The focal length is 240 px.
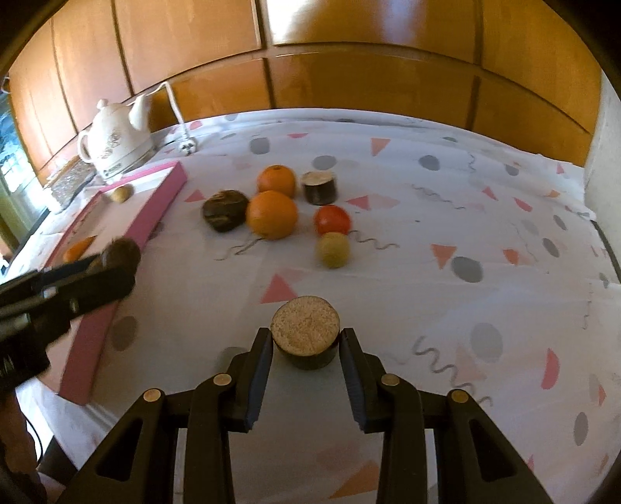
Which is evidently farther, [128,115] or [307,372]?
[128,115]

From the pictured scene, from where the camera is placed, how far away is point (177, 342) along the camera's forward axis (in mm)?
140

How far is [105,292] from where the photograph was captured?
3.37 inches

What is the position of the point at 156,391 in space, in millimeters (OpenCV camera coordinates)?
(-53, 44, 65)

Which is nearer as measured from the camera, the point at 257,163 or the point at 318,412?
the point at 318,412

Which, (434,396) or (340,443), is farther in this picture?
(340,443)

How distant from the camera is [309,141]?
0.28 metres

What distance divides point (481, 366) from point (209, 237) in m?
0.24

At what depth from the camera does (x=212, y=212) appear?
0.648ft

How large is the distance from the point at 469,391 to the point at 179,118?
19.83 inches

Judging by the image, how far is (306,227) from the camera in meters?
0.20

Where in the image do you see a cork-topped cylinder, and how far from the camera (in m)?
(306, 336), 0.114 m

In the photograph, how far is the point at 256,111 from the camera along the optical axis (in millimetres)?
376

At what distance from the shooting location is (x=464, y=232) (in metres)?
0.19

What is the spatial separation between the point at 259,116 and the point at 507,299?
1.542 ft

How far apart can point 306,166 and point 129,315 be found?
0.817ft

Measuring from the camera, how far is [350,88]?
333 mm

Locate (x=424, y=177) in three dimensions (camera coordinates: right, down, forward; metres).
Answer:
(0.144, -0.111, 0.245)
